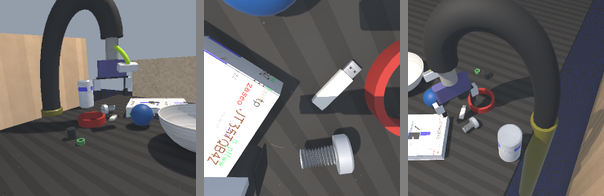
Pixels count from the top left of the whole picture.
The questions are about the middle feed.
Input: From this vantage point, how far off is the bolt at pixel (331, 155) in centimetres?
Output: 16.8 centimeters
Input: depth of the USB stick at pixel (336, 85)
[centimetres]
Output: 16.2 centimeters
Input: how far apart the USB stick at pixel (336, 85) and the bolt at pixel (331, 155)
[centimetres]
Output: 6.7 centimeters
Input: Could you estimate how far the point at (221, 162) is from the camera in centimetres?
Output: 15.5 centimeters
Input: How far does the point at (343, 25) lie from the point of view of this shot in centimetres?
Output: 15.2 centimeters
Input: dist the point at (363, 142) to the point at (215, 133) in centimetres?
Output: 14.9 centimeters
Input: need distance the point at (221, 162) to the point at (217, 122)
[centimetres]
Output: 4.0 centimeters
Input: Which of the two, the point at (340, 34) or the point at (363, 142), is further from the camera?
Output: The point at (363, 142)
